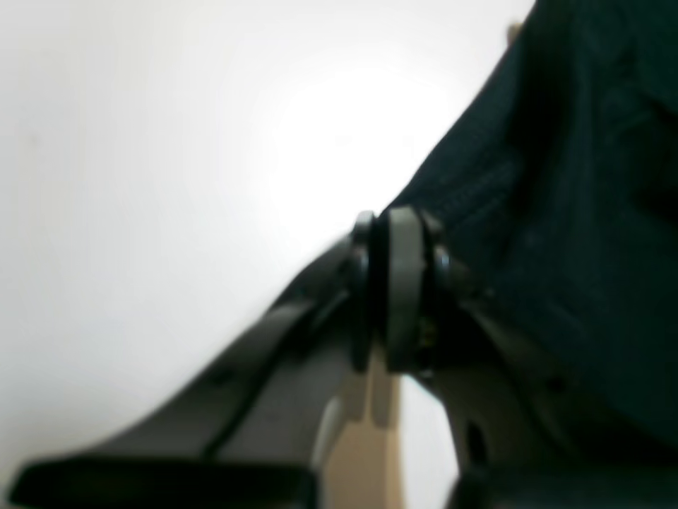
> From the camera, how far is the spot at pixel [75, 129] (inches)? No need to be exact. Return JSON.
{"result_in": 4}
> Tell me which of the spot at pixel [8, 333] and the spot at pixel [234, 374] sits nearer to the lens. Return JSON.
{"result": "spot at pixel [234, 374]"}
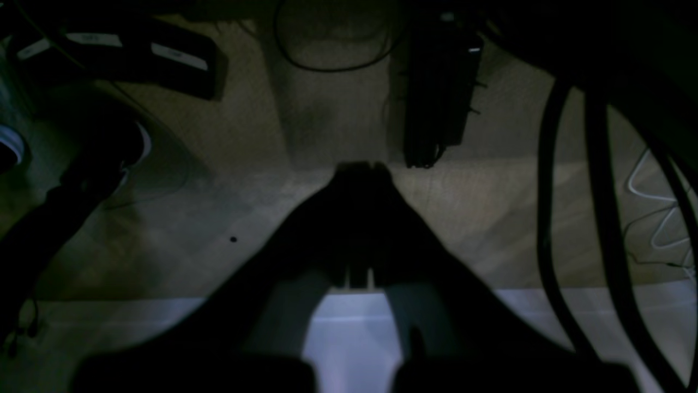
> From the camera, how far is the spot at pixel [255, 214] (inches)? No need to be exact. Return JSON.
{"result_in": 33}
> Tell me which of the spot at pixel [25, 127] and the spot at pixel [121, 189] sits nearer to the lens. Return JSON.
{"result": "spot at pixel [25, 127]"}
